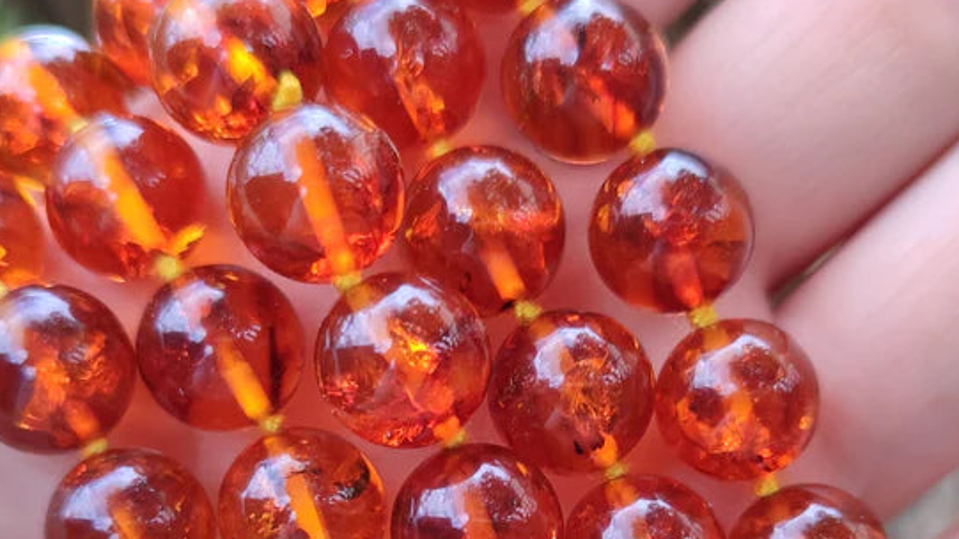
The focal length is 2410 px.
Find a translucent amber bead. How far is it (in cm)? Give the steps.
Location: (316, 194)
Edge pixels: (247, 137), (387, 249)
Apparent size = √((387 − 247)² + (249 − 137)²) = 179 px
True size ≈ 1.1 cm
Distance = focal length × true size ÷ apparent size = 2410 × 1.1 ÷ 179 = 14.8 cm
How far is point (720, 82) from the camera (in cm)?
17.3
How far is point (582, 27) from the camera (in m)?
0.159
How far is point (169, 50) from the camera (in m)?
0.158
